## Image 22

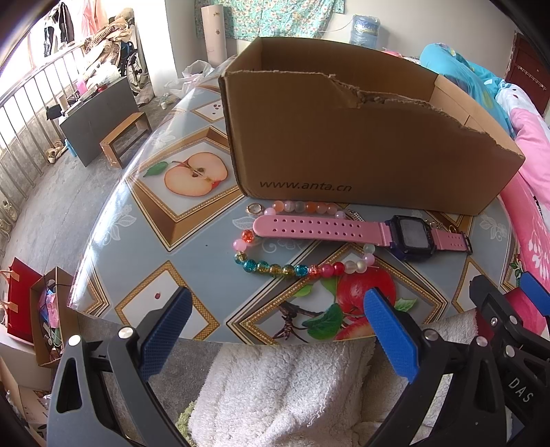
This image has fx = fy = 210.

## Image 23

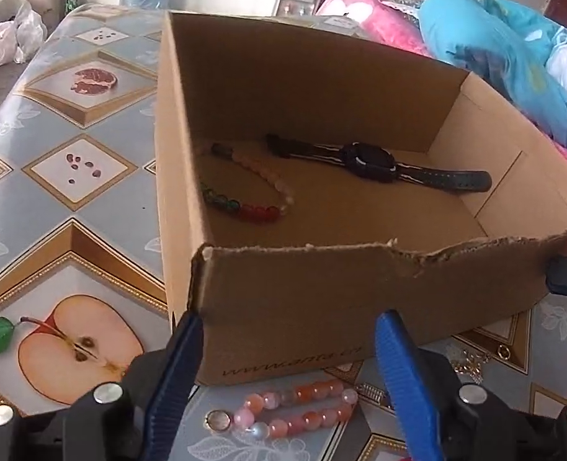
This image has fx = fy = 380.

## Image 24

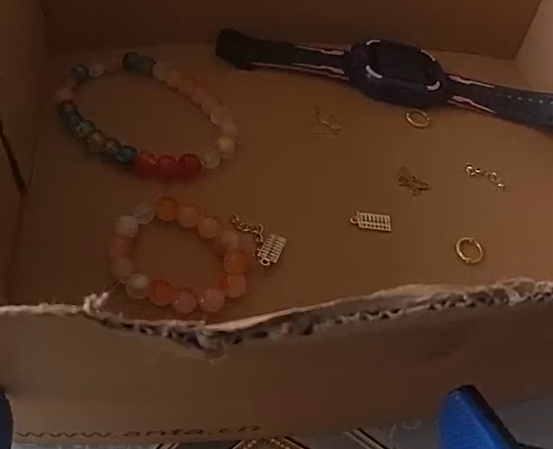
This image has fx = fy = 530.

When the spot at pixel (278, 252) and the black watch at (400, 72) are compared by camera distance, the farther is the black watch at (400, 72).
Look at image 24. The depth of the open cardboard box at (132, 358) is 87 mm.
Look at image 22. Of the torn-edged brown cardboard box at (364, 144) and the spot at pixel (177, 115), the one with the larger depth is the spot at pixel (177, 115).
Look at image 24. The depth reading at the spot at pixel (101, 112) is 243 mm.
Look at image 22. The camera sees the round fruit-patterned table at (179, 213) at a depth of 175 mm.
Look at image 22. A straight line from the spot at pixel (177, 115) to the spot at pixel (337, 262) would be 306 mm long.
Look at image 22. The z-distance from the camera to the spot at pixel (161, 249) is 157 mm.
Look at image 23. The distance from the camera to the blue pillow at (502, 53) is 485 mm.
